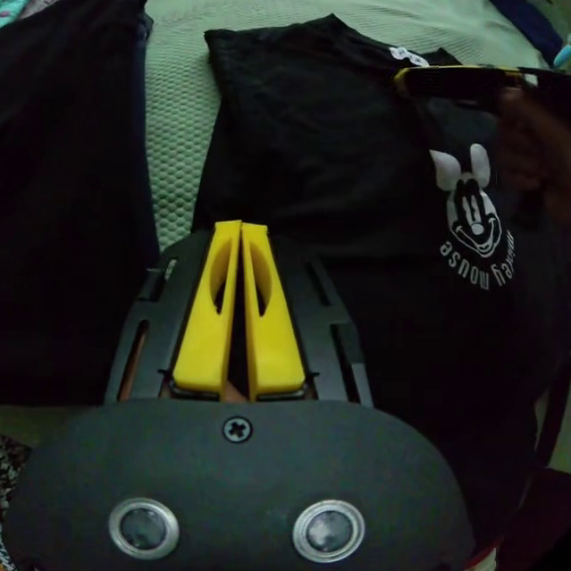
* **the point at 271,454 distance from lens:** 5.0 centimeters.
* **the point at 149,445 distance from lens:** 4.5 centimeters.
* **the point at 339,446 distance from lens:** 5.3 centimeters.
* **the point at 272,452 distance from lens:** 5.0 centimeters.
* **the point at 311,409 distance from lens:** 5.8 centimeters.
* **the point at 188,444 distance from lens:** 4.7 centimeters.
